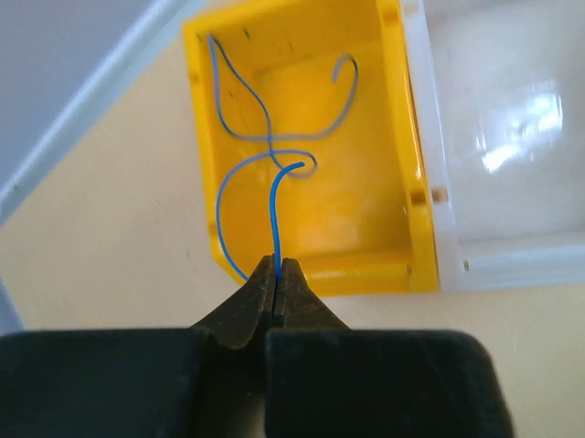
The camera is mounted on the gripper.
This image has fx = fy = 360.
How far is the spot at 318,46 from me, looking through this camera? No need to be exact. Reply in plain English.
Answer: Close to 233mm.
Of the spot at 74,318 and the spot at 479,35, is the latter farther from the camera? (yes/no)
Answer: no
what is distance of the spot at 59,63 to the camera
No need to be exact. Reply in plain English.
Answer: I'd say 298mm.
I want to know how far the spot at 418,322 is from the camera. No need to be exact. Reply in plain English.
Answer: About 246mm from the camera.
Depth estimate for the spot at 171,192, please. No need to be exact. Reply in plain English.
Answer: The camera is 308mm from the spot at 171,192.
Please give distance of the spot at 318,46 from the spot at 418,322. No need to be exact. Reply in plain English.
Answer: About 198mm apart.
